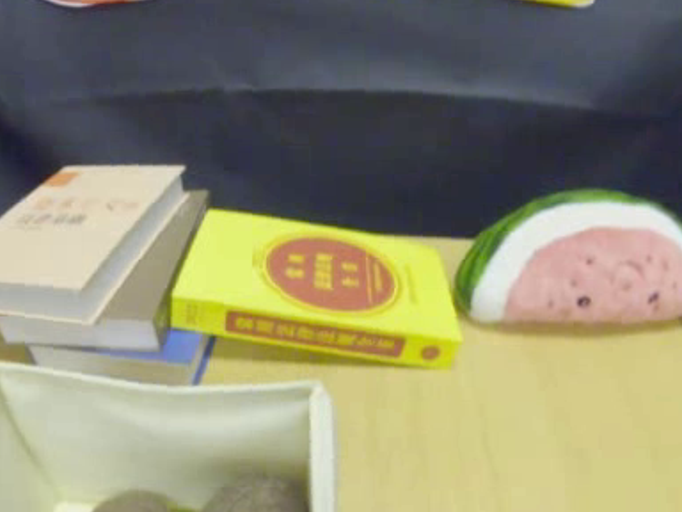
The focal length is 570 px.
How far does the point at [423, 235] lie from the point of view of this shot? Depth: 894 millimetres.
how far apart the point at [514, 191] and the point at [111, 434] approx 734 millimetres
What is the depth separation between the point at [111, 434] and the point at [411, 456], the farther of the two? by 144 millimetres
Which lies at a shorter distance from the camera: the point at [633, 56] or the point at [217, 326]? The point at [217, 326] is in front.
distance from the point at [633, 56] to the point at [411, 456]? They're about 741 millimetres apart.
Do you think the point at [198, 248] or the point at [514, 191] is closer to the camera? The point at [198, 248] is the nearer one.
